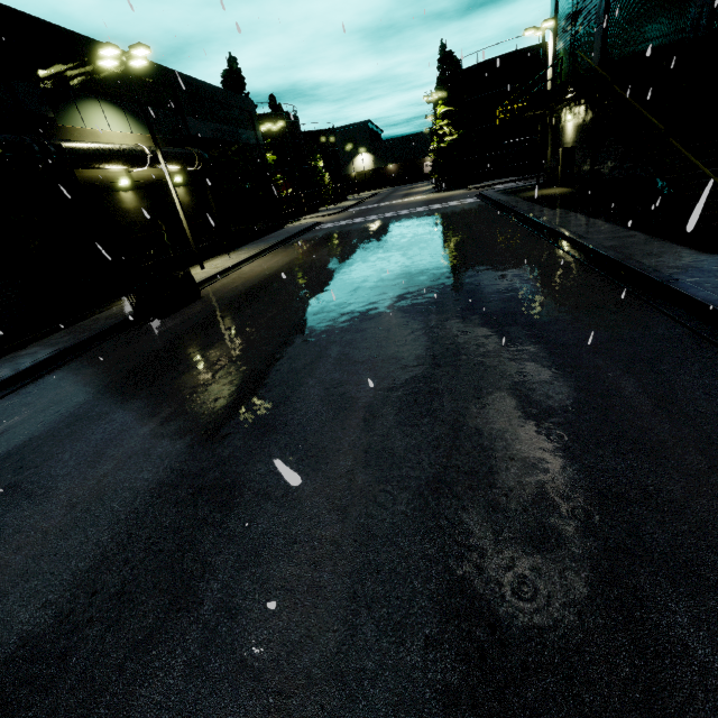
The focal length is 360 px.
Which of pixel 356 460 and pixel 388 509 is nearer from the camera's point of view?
pixel 388 509

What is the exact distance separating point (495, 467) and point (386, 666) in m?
2.24

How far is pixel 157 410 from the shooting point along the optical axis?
680 cm

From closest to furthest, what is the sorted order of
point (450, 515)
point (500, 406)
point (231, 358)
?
point (450, 515) → point (500, 406) → point (231, 358)

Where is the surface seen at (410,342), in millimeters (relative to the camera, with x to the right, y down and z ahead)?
(1059, -338, 7449)

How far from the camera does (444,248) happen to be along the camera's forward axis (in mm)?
15086

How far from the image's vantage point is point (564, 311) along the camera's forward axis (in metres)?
7.46

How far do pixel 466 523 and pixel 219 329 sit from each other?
30.1 feet

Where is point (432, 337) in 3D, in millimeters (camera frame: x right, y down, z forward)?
(1534, -457, 7496)

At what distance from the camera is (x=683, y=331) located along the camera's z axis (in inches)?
234

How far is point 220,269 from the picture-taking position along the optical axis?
1905 centimetres

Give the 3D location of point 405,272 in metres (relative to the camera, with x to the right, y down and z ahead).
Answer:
(1.65, -3.09, 12.74)

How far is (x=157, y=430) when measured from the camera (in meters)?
6.14

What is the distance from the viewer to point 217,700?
2611 millimetres

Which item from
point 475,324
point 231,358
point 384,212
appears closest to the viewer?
point 475,324

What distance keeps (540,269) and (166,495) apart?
10387mm

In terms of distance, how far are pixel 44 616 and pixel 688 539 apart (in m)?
5.89

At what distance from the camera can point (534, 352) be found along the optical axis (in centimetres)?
618

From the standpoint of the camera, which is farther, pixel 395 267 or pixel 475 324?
pixel 395 267

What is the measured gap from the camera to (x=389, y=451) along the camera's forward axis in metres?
4.63

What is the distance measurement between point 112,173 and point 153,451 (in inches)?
715

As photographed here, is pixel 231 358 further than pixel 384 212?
No

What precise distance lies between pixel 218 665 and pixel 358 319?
7398mm
